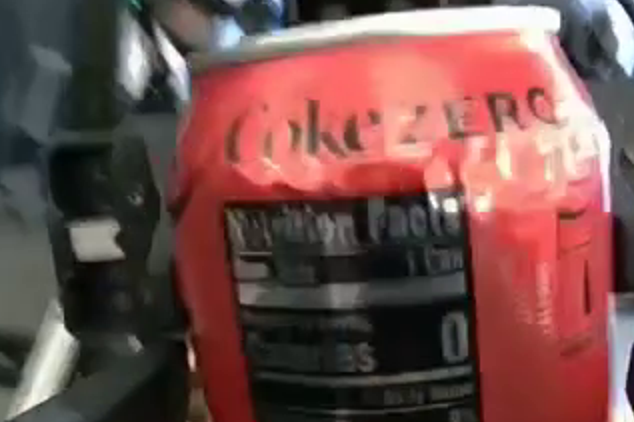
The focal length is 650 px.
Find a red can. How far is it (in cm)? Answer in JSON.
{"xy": [393, 199], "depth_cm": 7.8}
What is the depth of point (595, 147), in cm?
8.9
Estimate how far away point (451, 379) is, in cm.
8.3
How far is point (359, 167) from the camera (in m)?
0.079
